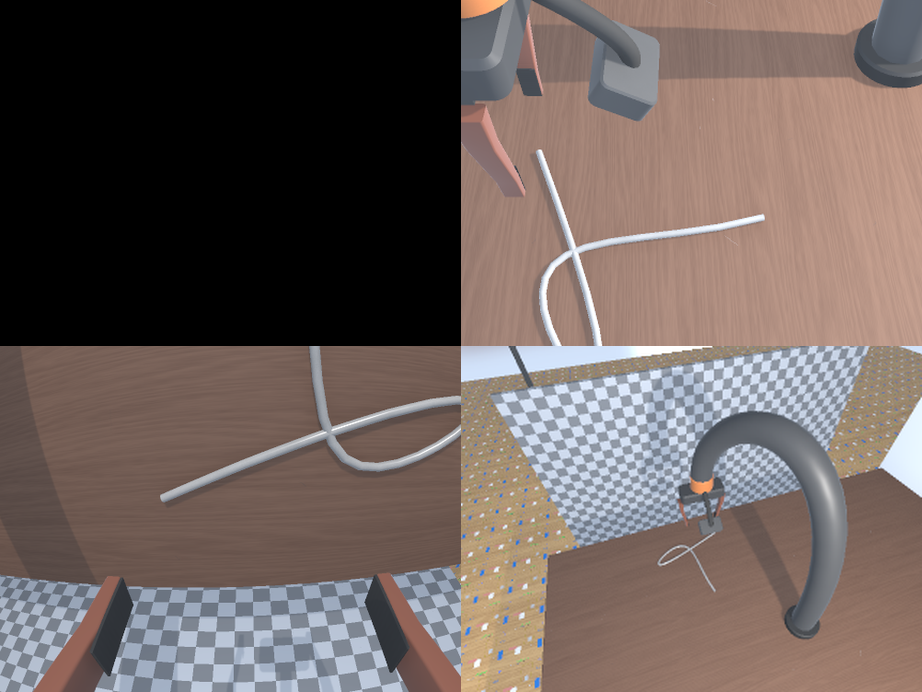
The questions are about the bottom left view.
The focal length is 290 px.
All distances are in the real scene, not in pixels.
From the point at (315, 626) to the point at (392, 429) it is 20in.
The estimated depth of the point at (200, 584) from the camera is 10in.
The real-world distance between the point at (200, 584) and the point at (395, 456) is approximately 8in.
The distance from the camera to the point at (315, 626) minus the distance to the point at (395, 456) comes out to 16in.
Between the point at (392, 429) and the point at (141, 518), the lens is nearest to the point at (392, 429).
In this image, the depth of the point at (218, 637) is roughly 23in.
Along the camera's viewing axis, the point at (318, 531) is 9in out.
A string stretched from the point at (218, 637) to the point at (141, 518) would measure 17in.
